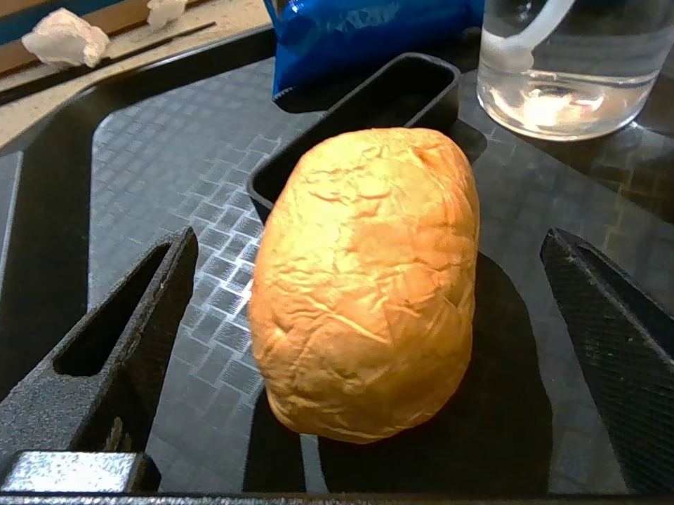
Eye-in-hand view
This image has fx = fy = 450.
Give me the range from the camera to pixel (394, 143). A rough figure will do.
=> Roughly 12 cm
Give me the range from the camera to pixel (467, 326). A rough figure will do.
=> Roughly 11 cm
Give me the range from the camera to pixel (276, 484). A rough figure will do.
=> Roughly 13 cm
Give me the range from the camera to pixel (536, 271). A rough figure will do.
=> Roughly 15 cm
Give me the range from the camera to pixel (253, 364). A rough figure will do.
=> Roughly 15 cm
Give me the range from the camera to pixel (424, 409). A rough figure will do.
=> Roughly 11 cm
